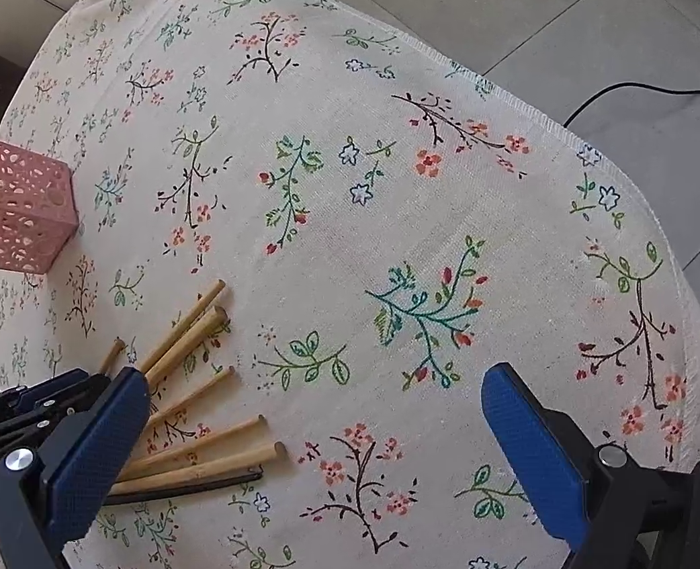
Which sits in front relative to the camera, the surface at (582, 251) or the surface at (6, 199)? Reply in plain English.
Depth-wise, of the surface at (582, 251) and the surface at (6, 199), the nearer is the surface at (582, 251).
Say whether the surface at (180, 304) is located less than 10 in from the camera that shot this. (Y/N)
Y
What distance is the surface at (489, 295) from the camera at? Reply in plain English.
Looking through the camera, the surface at (489, 295) is about 5.4 in away.
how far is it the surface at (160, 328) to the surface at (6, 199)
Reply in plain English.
The surface at (6, 199) lies at a distance from the surface at (160, 328) of about 5.8 in.
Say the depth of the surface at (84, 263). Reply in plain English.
The depth of the surface at (84, 263) is 9.5 in.
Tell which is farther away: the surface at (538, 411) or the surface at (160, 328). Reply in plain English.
Of the pair the surface at (538, 411) and the surface at (160, 328), the one farther out is the surface at (160, 328).
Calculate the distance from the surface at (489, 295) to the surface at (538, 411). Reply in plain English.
The Euclidean distance from the surface at (489, 295) to the surface at (538, 411) measures 2.2 in.
